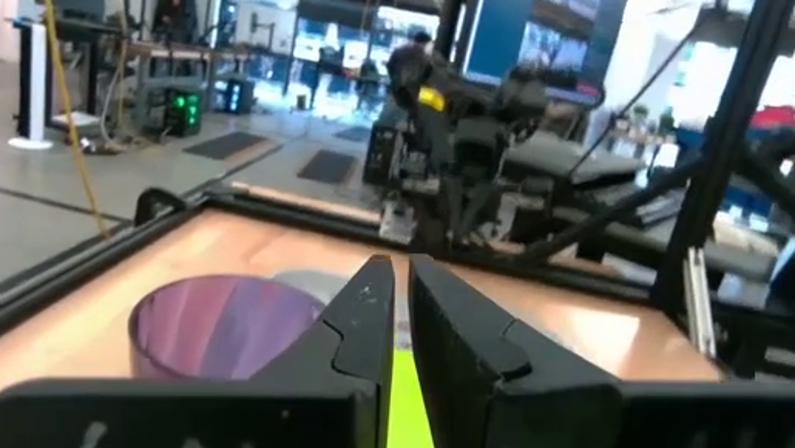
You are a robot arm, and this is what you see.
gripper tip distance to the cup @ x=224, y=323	17 centimetres
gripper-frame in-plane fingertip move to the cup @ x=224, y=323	7 centimetres to the left, then 9 centimetres down
